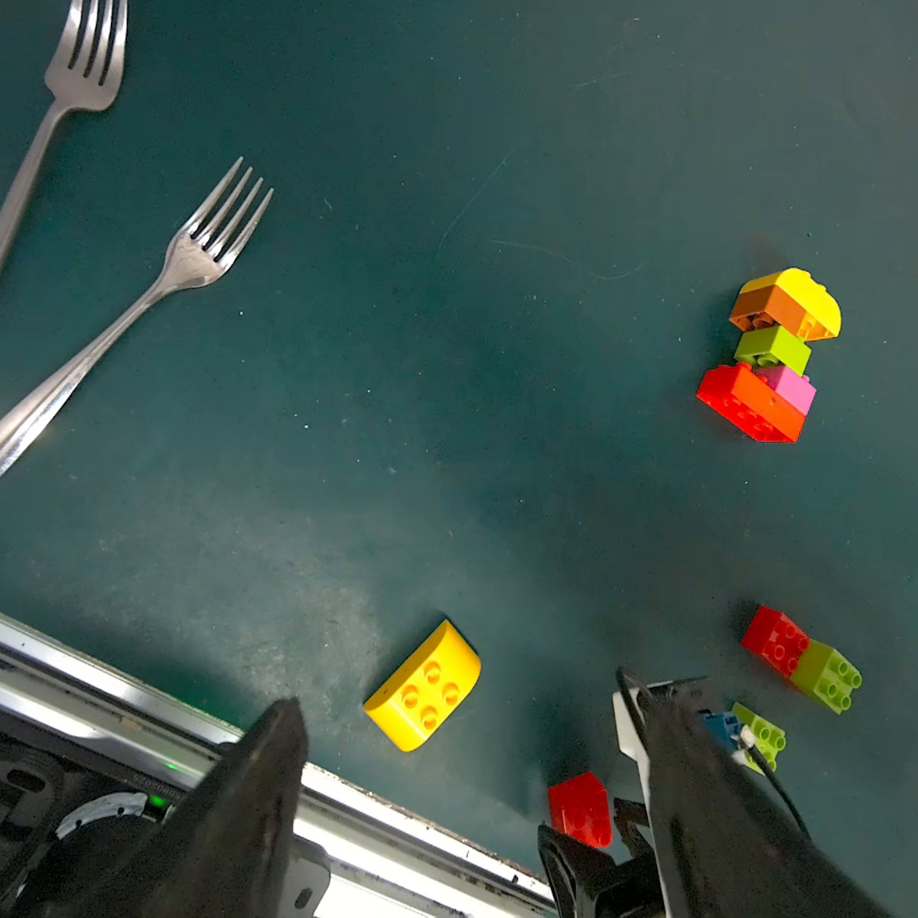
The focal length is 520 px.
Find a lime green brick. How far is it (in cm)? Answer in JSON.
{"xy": [828, 677], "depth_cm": 33.8}
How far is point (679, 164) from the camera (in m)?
0.342
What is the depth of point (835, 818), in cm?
39.1
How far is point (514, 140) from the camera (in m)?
0.306
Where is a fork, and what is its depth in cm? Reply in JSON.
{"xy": [206, 246], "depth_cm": 25.6}
